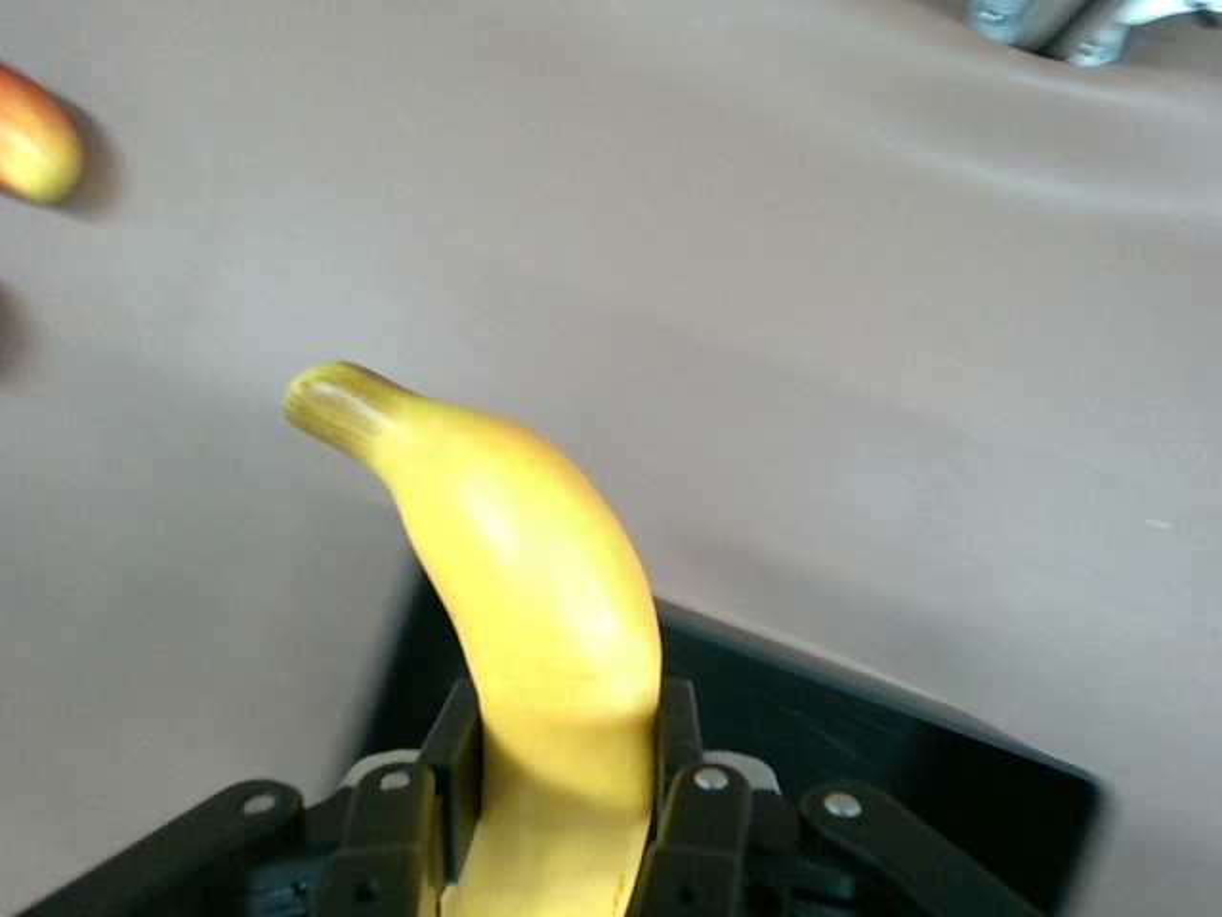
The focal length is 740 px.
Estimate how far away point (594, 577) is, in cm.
14.8
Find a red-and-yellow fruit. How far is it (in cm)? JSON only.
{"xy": [35, 155], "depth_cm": 39.5}
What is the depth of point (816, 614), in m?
0.416
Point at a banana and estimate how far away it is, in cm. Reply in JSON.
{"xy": [537, 595], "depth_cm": 14.6}
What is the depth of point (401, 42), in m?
0.425
